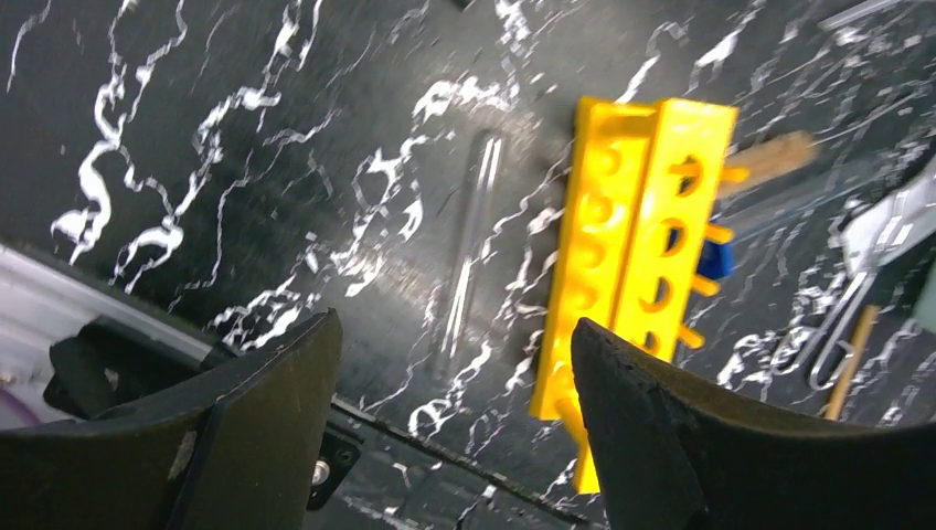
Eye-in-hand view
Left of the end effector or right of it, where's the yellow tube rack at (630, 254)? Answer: right
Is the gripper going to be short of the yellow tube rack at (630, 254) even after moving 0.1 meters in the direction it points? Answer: no
